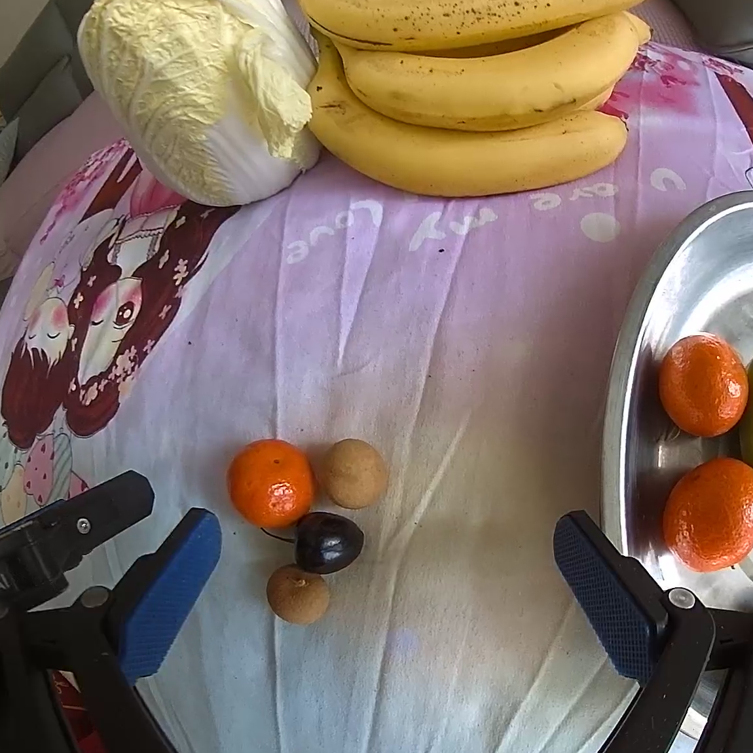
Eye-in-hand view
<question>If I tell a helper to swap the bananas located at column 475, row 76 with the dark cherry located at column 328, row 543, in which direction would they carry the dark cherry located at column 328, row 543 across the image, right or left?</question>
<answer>right</answer>
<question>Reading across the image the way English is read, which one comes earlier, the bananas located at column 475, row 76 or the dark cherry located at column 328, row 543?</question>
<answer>the dark cherry</answer>
